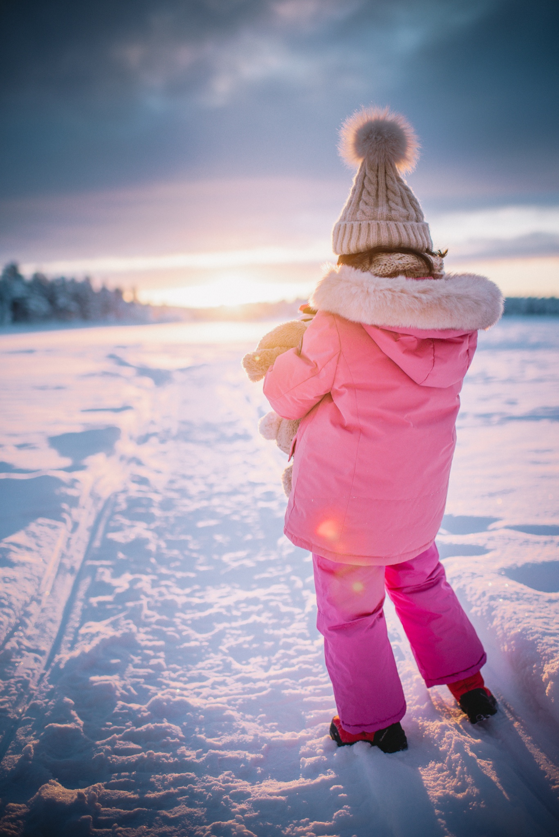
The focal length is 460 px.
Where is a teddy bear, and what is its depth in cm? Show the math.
Position in the image: (259, 371)
Opposite edges: (279, 325), (286, 495)
Span in the image = sqrt((286 - 279)^2 + (495 - 325)^2) = 170 px
Actual span: about 31.8 cm
Depth = focal length * actual span / span in the image = 460 * 31.8 / 170 = 86.0 cm
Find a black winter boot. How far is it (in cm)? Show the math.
Position in the image: (372, 738)
Opposite edges: (330, 732), (407, 741)
Span in the image = sqrt((407 - 330)^2 + (741 - 732)^2) = 78 px
Actual span: about 13.4 cm
Depth = focal length * actual span / span in the image = 460 * 13.4 / 78 = 79.0 cm
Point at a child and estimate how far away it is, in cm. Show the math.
Position in the image: (385, 440)
Opposite edges: (380, 114), (385, 752)
Span in the image = sqrt((385 - 380)^2 + (752 - 114)^2) = 638 px
Actual span: about 106.6 cm
Depth = focal length * actual span / span in the image = 460 * 106.6 / 638 = 76.9 cm
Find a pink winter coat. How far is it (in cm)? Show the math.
Position in the image: (377, 409)
Opposite edges: (342, 560), (407, 281)
Span in the image = sqrt((407 - 342)^2 + (560 - 281)^2) = 286 px
Actual span: about 46.0 cm
Depth = focal length * actual span / span in the image = 460 * 46.0 / 286 = 74.0 cm
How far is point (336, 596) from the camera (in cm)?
79.3
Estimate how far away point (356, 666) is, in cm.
78.6
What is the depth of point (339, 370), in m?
0.716
